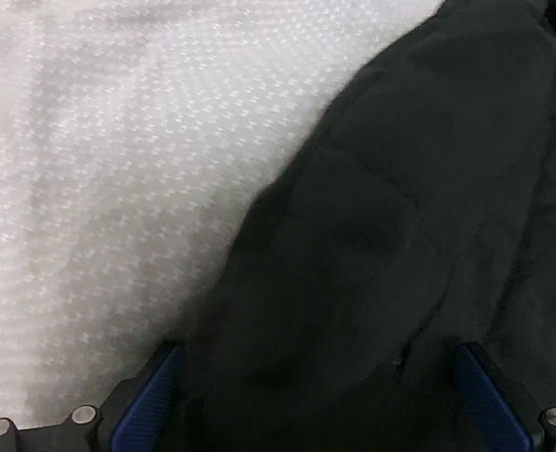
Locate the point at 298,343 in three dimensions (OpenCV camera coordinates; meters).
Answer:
(0.006, 0.036, 0.101)

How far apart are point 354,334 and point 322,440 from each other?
0.037 m

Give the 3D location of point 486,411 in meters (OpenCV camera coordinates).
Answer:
(0.058, 0.053, 0.073)

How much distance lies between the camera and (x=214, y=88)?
135 millimetres

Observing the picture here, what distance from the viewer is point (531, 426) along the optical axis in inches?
2.09

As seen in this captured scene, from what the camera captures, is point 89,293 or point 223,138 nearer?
point 89,293

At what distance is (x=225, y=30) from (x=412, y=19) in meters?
0.117

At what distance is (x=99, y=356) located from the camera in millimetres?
112

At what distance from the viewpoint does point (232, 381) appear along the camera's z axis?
3.96 inches

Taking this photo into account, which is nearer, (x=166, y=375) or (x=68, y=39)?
(x=166, y=375)

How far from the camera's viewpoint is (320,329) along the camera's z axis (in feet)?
0.329

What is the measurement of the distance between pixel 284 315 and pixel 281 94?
94 mm

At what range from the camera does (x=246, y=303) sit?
109 mm

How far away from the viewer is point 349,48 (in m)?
0.155

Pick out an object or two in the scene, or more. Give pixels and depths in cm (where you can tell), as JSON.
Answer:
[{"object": "black jacket", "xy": [461, 228]}, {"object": "white textured cover", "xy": [73, 134], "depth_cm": 11.7}]

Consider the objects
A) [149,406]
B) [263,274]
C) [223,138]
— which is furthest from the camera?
[223,138]

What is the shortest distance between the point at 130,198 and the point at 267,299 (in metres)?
0.064

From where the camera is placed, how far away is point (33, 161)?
11.2cm
